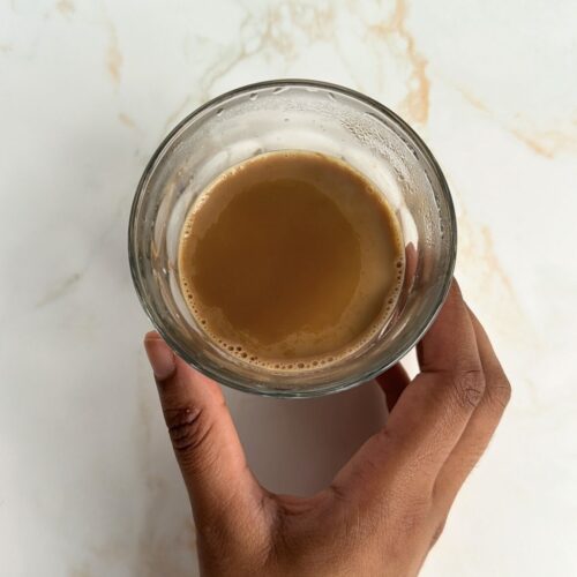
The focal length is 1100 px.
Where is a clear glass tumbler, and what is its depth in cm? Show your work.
Location: (292, 130)
Edges: (130, 220), (454, 216)
Size in pixels = √((454 - 130)² + (220 - 216)²) = 324 px
True size ≈ 8.5 cm
Depth = focal length · true size / size in pixels = 1100 · 8.5 / 324 = 28.9 cm
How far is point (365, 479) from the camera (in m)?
0.280
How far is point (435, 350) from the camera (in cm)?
29.4
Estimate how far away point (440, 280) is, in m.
0.271
